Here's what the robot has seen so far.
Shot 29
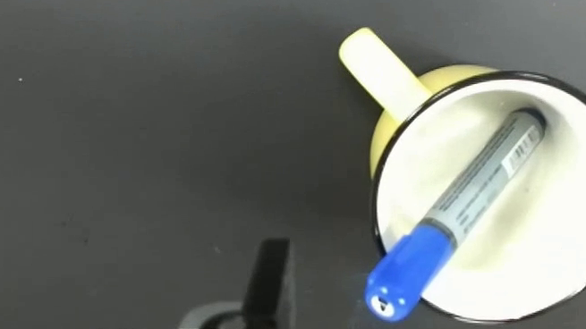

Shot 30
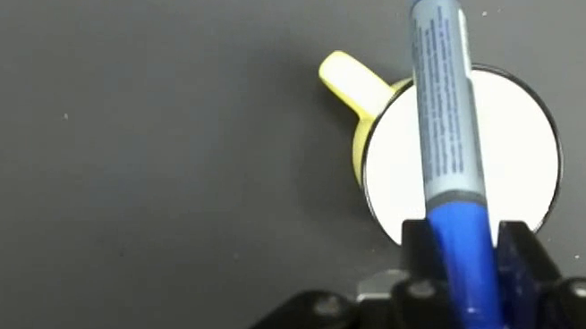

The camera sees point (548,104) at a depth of 38 cm.
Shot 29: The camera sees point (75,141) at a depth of 33 cm.
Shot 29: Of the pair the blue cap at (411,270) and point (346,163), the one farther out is point (346,163).
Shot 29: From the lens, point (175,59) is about 32 cm away.
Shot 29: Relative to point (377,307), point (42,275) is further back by 12 cm.
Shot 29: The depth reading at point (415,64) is 31 cm.
